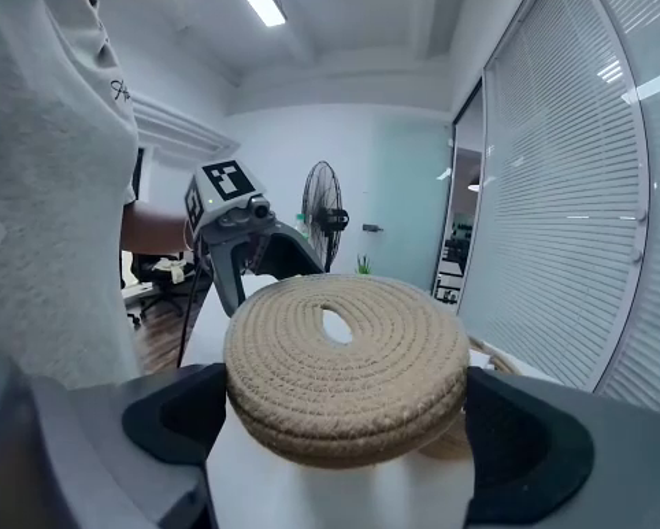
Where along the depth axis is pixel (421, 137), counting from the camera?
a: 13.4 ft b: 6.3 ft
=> b: 6.3 ft
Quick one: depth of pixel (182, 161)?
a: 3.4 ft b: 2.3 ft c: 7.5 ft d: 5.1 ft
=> c: 7.5 ft
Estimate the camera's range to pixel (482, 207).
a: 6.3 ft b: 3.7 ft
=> b: 3.7 ft
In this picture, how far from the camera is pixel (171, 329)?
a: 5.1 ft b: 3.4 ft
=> a: 5.1 ft
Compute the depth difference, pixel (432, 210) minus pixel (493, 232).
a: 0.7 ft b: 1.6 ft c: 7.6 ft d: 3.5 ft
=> d: 3.5 ft
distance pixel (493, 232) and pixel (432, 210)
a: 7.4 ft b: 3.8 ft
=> b: 3.8 ft
